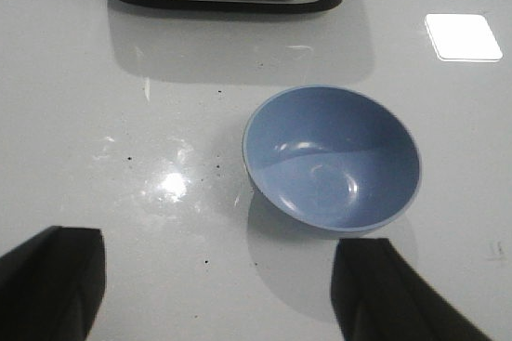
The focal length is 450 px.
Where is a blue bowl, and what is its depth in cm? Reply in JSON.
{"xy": [330, 156], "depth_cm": 40.2}
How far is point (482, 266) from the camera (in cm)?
35.6
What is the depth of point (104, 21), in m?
0.500
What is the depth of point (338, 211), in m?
0.375
